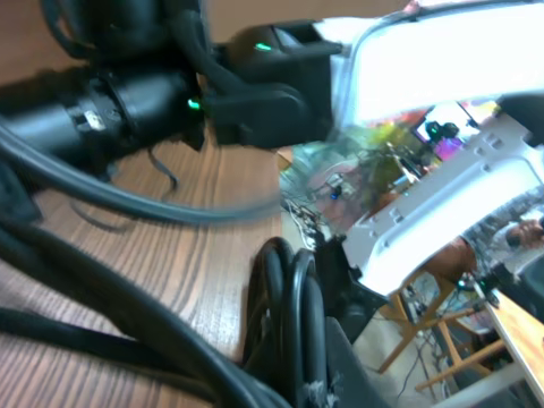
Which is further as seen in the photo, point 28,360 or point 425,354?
point 425,354

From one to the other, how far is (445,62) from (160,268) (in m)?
0.347

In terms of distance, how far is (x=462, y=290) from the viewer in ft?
4.814

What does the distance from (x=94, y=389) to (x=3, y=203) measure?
20.0 cm

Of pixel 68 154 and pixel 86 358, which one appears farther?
pixel 86 358

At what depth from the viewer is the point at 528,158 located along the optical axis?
0.890 ft

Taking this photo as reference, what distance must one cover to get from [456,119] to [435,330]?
4.950 ft

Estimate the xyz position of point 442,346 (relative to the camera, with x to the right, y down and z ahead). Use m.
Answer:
(1.216, 1.016, 2.501)

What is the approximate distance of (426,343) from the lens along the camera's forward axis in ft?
8.334

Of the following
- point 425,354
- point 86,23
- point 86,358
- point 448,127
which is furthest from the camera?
point 425,354

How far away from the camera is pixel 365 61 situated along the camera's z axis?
0.203 meters

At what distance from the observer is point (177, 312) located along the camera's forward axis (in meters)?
0.398

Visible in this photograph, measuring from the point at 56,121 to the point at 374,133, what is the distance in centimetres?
234.7

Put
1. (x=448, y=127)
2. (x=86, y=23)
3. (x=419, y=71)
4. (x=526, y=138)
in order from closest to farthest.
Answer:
(x=86, y=23)
(x=419, y=71)
(x=526, y=138)
(x=448, y=127)

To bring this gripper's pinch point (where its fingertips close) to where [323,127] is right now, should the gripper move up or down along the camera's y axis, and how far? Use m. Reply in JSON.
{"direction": "up", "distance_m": 0.079}

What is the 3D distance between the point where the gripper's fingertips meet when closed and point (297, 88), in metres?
0.143

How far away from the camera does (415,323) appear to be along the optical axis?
2.086 m

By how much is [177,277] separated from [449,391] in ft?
7.846

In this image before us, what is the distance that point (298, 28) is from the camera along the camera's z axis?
0.745 ft

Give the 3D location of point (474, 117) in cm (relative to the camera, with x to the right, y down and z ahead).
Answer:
(115.4, -49.6, 198.8)

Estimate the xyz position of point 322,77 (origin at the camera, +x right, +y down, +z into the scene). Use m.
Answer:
(0.028, -0.069, 0.199)

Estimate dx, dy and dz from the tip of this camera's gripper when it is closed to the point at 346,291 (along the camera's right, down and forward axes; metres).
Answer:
(0.063, 0.051, 0.254)

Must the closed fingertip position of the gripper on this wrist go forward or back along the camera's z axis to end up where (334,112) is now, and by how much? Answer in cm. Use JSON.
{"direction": "forward", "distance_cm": 11.7}

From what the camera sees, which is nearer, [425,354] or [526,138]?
[526,138]

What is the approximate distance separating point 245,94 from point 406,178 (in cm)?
198.0

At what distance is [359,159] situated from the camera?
249.3 centimetres

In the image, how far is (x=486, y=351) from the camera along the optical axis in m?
2.039
